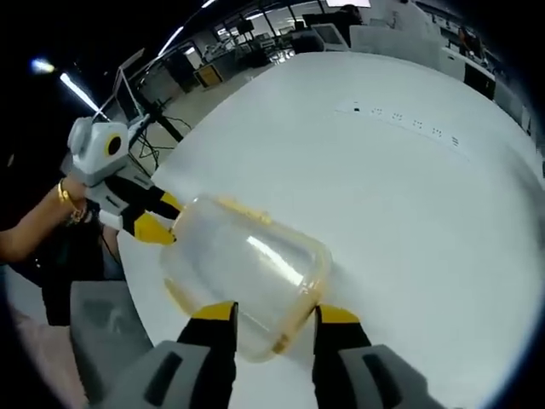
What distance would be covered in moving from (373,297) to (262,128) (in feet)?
1.210

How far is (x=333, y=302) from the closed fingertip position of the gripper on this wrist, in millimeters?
72

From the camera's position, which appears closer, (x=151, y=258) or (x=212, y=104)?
(x=151, y=258)

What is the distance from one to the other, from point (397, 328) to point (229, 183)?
1.061 feet

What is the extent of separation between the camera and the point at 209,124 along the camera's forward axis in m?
0.488

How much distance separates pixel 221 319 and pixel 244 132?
38.4 cm

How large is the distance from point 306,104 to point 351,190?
26.5 cm

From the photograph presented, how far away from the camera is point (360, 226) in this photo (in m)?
0.192

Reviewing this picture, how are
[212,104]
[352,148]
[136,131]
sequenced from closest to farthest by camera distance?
1. [352,148]
2. [136,131]
3. [212,104]

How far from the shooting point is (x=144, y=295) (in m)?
0.266

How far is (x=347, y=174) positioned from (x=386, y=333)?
206 mm

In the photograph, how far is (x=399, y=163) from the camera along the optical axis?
0.205 metres

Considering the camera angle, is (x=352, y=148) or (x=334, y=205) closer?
(x=334, y=205)

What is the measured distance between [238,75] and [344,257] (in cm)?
507.5

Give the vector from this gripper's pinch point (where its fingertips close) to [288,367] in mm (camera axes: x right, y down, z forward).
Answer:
(5, 108, 17)

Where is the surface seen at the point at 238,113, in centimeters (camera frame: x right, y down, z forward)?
(-10.1, -30.0, 44.6)

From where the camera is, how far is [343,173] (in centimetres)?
23.2

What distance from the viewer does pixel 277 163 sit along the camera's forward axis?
286mm

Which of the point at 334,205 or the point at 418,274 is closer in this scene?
the point at 418,274

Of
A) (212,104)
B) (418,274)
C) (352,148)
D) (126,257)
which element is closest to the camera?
(418,274)

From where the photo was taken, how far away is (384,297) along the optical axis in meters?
0.147

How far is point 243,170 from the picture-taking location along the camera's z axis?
12.11 inches

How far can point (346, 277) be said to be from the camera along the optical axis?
0.173 meters

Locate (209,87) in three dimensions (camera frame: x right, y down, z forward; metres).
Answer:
(-1.782, -3.685, 3.838)

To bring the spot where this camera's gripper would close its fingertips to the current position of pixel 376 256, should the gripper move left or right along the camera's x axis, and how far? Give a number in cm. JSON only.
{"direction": "right", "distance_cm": 10.2}

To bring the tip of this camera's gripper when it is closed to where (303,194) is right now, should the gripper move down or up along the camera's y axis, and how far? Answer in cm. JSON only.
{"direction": "up", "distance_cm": 8.7}

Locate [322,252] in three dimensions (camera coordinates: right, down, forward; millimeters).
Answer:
(52, 36, 181)
